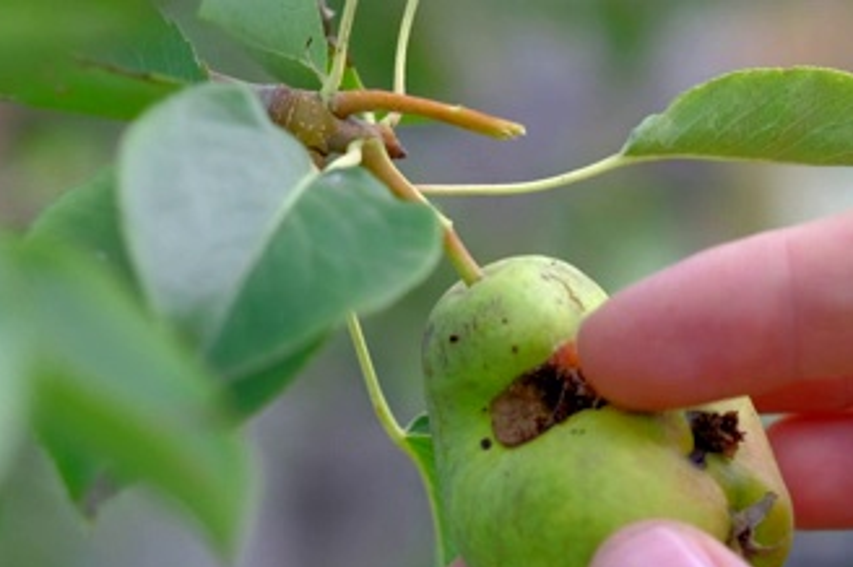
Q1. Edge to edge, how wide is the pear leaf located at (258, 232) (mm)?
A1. About 31 mm.

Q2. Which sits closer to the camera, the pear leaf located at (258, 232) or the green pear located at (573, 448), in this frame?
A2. The pear leaf.

